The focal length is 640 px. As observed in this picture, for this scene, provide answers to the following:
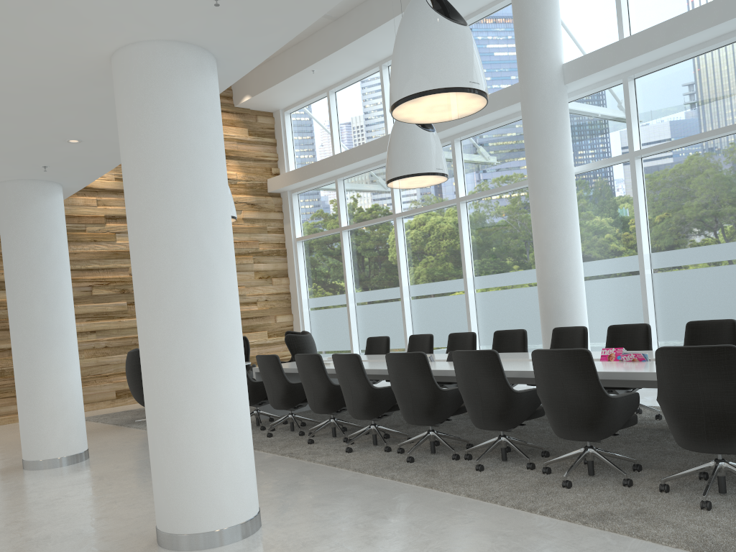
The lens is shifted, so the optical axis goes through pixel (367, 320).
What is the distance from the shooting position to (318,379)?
6701 mm

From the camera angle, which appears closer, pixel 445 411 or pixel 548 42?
pixel 445 411

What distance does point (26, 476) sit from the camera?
21.5 feet

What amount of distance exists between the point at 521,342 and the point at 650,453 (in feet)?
9.20

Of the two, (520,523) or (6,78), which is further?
(6,78)

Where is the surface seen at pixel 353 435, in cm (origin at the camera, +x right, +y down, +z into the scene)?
(-14, 118, 650)

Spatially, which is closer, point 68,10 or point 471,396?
point 68,10

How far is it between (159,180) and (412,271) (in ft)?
28.6

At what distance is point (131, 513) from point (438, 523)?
2384 millimetres

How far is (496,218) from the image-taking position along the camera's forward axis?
1076 centimetres

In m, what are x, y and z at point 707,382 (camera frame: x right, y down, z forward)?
(1.98, 0.36, 3.72)

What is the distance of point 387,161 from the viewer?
8767 millimetres

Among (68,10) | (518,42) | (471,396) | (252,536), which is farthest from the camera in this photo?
(518,42)

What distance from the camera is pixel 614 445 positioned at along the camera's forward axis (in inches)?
215

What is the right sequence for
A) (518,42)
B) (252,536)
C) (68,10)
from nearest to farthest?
(68,10)
(252,536)
(518,42)

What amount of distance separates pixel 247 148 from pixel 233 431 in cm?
1136

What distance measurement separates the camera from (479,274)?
1111 cm

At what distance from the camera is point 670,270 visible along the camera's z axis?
8.59m

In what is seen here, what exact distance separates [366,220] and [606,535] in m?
10.2

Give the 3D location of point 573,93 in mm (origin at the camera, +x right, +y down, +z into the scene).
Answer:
(3002, -3322, 9325)

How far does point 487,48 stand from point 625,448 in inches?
303

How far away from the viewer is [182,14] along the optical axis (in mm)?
3571

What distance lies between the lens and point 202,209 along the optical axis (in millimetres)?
3933
